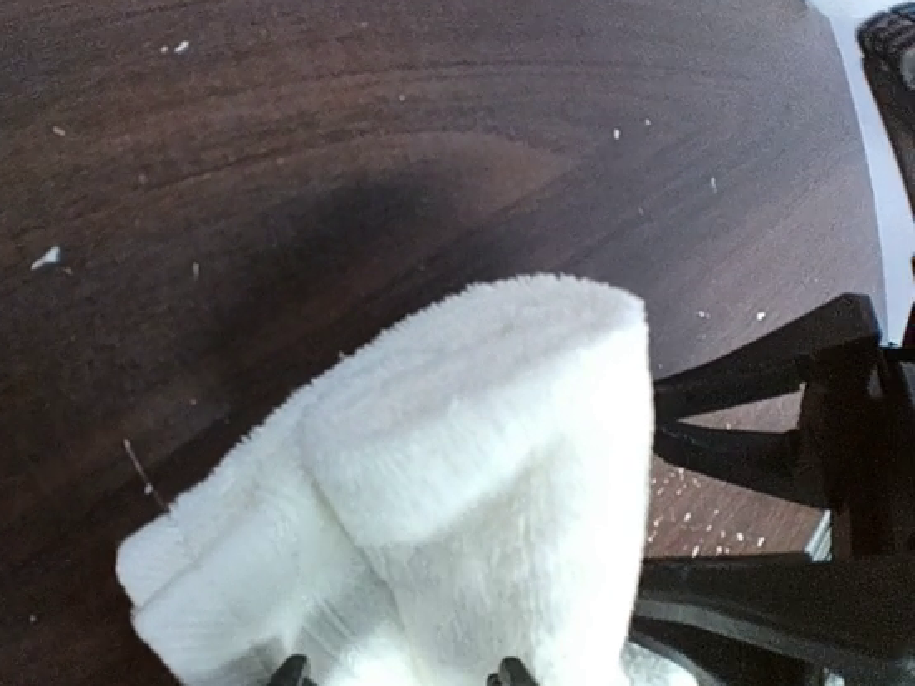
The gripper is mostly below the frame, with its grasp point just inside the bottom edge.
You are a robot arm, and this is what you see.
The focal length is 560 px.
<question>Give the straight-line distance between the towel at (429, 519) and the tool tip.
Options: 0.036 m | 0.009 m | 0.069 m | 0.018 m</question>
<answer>0.036 m</answer>
